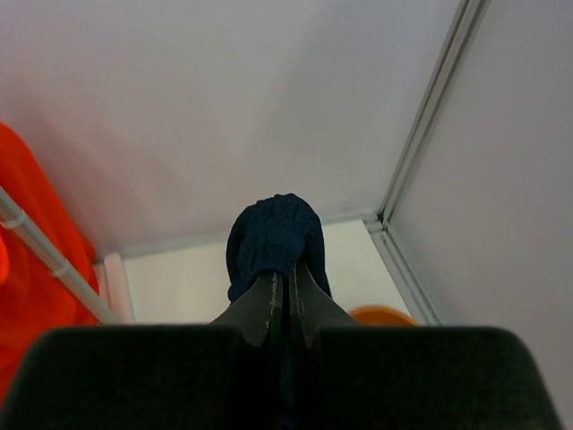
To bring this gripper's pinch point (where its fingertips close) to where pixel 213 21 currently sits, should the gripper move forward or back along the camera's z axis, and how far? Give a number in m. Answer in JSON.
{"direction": "forward", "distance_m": 0.304}

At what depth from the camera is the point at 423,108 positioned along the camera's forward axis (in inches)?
25.51

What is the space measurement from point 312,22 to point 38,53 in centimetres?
35.3

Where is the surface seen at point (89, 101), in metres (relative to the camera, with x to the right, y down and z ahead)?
(-0.281, -0.165, 0.488)

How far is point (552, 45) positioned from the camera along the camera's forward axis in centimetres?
42.0

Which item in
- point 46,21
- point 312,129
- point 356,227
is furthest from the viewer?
point 356,227

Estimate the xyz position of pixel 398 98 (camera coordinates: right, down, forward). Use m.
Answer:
(0.196, -0.218, 0.630)

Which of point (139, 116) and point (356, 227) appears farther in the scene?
point (356, 227)

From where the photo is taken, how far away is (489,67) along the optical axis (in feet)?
1.670

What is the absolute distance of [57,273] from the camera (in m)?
0.405

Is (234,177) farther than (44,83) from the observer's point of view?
Yes

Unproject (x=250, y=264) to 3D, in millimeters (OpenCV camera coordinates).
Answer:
(-14, 16, 125)

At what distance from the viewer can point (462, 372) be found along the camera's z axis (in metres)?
0.031

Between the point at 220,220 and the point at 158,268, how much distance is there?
0.520 feet

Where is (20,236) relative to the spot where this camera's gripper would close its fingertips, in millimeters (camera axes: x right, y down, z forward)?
(-270, -2, 200)

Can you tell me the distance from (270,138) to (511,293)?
1.522ft

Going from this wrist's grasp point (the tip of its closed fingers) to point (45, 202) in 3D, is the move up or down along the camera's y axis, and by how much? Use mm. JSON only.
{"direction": "up", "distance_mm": 40}

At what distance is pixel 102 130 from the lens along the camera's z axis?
52.4cm

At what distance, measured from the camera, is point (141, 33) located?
0.441 metres

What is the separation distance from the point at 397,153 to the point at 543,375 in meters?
0.458

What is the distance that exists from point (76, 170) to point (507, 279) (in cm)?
70.7

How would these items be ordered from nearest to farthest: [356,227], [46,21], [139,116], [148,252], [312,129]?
[46,21], [139,116], [312,129], [148,252], [356,227]

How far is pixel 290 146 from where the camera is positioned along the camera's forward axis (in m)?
0.650

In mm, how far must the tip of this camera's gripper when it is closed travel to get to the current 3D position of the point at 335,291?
560

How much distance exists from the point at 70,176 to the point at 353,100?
49.2cm

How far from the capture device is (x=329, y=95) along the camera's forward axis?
1.923 feet

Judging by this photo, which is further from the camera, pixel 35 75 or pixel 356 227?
pixel 356 227
